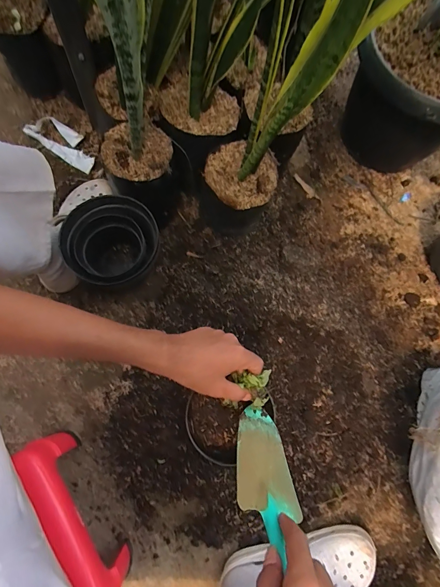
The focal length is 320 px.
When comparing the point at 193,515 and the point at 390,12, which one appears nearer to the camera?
the point at 390,12

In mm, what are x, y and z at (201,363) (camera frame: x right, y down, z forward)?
(-22, 80, 370)

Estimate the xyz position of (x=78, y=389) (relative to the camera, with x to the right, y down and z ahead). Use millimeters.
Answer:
(-288, 195, 659)

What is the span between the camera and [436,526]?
19.16 inches

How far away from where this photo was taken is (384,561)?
23.56 inches

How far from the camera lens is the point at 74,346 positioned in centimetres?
32.4

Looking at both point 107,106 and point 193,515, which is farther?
point 107,106

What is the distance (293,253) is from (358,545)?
0.55 metres

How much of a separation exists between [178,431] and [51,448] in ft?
0.74

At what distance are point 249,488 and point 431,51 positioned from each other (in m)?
0.82

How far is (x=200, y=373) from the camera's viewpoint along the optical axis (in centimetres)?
36.8

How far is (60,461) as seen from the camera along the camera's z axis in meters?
0.62

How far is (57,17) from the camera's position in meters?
0.56

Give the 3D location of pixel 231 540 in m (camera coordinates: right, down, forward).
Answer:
(0.021, 0.455, 0.596)

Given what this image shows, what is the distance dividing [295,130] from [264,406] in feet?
1.81

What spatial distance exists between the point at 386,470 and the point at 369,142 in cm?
73.5

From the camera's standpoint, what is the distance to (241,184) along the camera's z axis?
0.65 m

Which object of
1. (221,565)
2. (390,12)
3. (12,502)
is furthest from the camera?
(221,565)

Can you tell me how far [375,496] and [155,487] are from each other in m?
0.42

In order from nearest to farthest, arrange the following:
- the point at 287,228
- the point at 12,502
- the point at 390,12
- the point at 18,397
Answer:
1. the point at 390,12
2. the point at 12,502
3. the point at 18,397
4. the point at 287,228

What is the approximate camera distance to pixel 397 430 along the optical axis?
0.66 metres

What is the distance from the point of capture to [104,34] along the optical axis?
2.279 ft

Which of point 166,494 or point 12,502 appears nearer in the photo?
point 12,502
